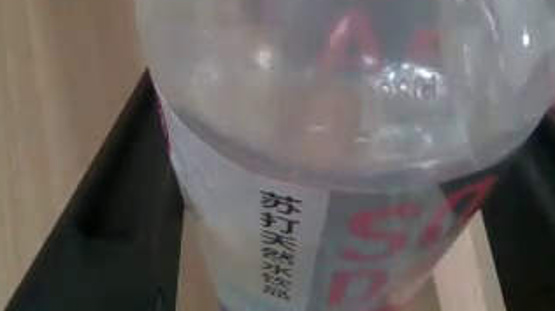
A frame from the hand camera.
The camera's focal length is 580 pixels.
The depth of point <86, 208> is 8 centimetres.
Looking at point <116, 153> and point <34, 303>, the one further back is point <116, 153>.
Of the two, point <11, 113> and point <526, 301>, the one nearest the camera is point <526, 301>.
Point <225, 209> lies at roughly 9 centimetres from the camera.
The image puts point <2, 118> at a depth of 39 centimetres.
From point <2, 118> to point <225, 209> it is 35 centimetres.
